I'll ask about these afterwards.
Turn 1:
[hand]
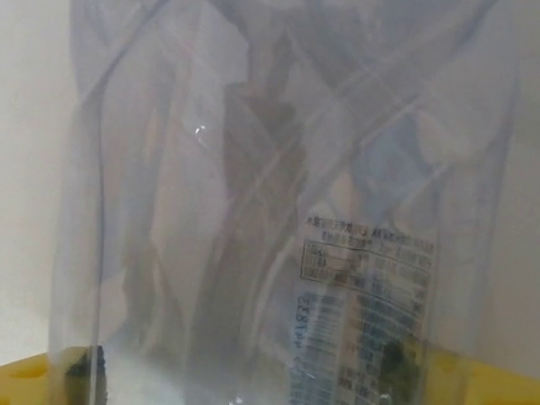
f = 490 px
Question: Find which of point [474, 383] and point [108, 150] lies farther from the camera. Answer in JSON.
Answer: {"value": "point [108, 150]"}

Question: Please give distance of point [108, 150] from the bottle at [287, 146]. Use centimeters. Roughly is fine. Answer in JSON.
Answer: {"value_cm": 4}

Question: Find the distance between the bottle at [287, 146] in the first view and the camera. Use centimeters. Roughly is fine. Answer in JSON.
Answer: {"value_cm": 10}

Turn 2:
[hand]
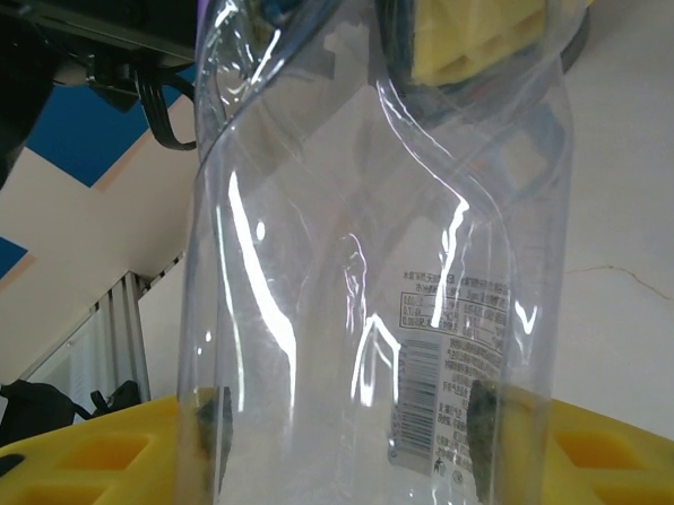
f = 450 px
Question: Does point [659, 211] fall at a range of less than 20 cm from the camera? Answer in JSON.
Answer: {"value": false}

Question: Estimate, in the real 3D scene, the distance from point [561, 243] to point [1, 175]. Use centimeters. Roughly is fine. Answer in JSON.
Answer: {"value_cm": 32}

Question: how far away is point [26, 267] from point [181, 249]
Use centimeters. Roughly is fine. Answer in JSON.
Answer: {"value_cm": 21}

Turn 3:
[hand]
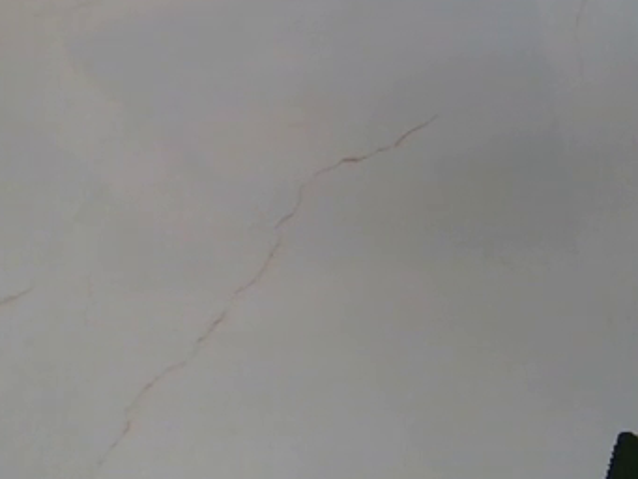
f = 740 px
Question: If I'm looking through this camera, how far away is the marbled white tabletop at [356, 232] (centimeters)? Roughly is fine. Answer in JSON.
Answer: {"value_cm": 33}

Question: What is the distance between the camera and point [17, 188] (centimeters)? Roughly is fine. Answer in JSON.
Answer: {"value_cm": 42}

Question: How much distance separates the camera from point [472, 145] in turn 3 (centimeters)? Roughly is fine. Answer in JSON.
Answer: {"value_cm": 33}

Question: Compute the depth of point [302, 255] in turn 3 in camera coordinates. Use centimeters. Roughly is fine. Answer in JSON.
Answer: {"value_cm": 34}

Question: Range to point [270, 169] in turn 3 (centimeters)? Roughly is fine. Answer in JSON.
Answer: {"value_cm": 36}

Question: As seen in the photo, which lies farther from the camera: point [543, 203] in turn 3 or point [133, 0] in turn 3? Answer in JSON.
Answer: {"value": "point [133, 0] in turn 3"}

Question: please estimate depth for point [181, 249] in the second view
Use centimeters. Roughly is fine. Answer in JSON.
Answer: {"value_cm": 71}

